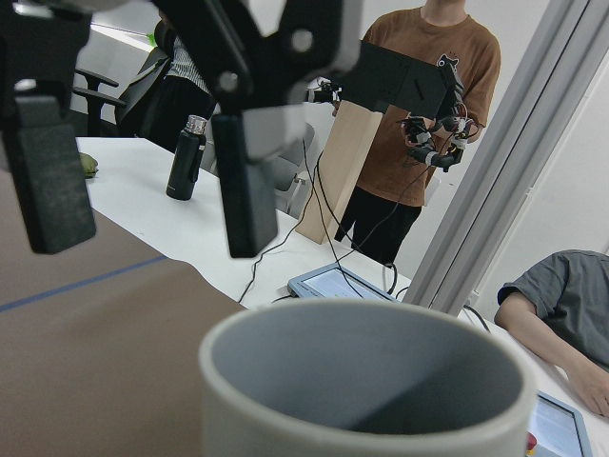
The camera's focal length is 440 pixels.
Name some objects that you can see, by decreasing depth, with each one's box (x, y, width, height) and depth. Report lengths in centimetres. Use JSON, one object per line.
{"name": "wooden board", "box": [297, 101, 86, 143], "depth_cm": 116.5}
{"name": "black bottle", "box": [166, 115, 40, 85], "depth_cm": 114.4}
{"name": "tablet", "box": [287, 263, 110, 39], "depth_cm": 101.6}
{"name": "tablet", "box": [529, 392, 63, 65], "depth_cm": 77.5}
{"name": "white cup", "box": [199, 299, 337, 158], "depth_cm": 14.9}

